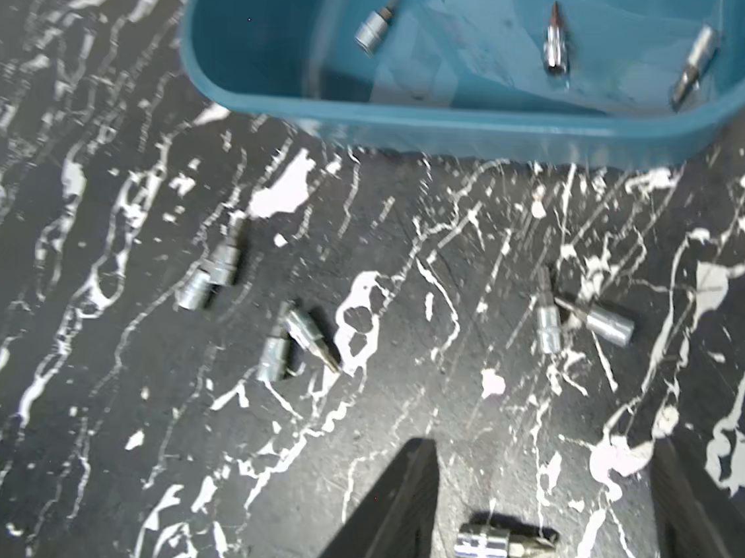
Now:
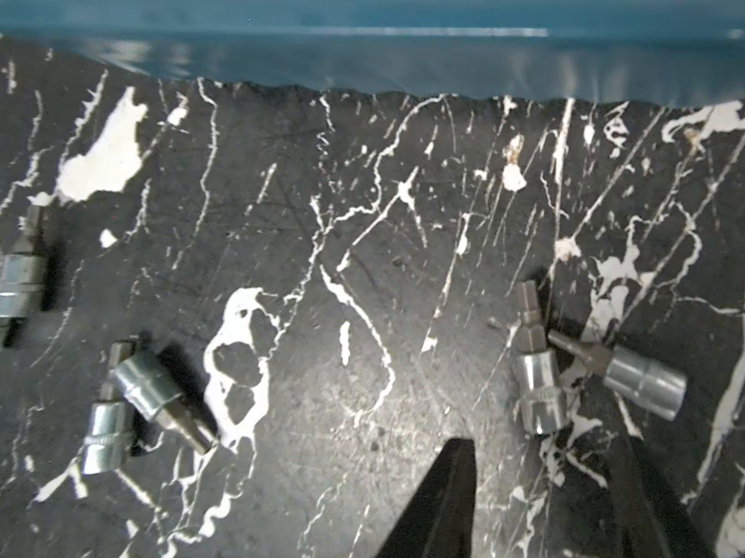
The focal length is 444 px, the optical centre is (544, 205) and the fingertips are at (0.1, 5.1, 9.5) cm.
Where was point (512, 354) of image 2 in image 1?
[532, 310]
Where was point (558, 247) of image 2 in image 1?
[563, 250]
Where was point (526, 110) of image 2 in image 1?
[547, 171]
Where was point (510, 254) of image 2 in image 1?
[534, 254]
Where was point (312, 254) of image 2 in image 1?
[412, 252]
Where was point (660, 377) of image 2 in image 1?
[617, 321]
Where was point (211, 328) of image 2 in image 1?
[343, 296]
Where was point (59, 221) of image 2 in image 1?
[249, 229]
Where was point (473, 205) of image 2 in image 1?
[513, 225]
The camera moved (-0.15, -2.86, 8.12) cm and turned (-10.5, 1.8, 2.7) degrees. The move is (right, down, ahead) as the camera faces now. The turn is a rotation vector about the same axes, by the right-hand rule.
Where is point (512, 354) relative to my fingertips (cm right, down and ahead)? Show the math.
Match in image 1: (532, 310)
Lens distortion: small
Without the rotation = (532, 310) rotated by (10.5, -1.8, -2.7) degrees = (521, 228)
Disparity in y = 228 - 354 = -126 px
Pixels from centre = 228 - 205 = 23 px
Depth = (focal length * move down - pixels from centre * move ahead) / disparity = (444 * (-2.86) - 23 * 8.12) / (-126) = (-1269.84 - 186.76) / (-126) = -1456.6 / (-126) = 11.6 cm
Right of the camera: about -0.8 cm
Down from the camera: about 3.6 cm
From the fingertips = (right, down, depth) - fingertips = (-0.8, 3.6, 11.6) - (0.1, 5.1, 9.5) = (-0.9, -1.5, 2.1) cm
Is that point where the fingertips would close? no
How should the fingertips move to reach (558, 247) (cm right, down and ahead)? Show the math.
Match in image 1: (563, 250)
Lens distortion: small
Without the rotation = (563, 250) rotated by (10.5, -1.8, -2.7) degrees = (549, 168)
Disparity in y = 168 - 247 = -79 px
Pixels from centre = 168 - 205 = -37 px
Depth = (focal length * move down - pixels from centre * move ahead) / disparity = (444 * (-2.86) - (-37) * 8.12) / (-79) = (-1269.84 - (-300.44)) / (-79) = -969.4 / (-79) = 12.3 cm
Right of the camera = (x - centre x) * depth / focal length = (558 - 544) * 12.3 / 444 = 0.4 cm
Down from the camera = (y - centre y) * depth / focal length = (247 - 205) * 12.3 / 444 = 1.2 cm
From the fingertips = (right, down, depth) - fingertips = (0.4, 1.2, 12.3) - (0.1, 5.1, 9.5) = (0.3, -3.9, 2.8) cm
Is that point where the fingertips would close? no
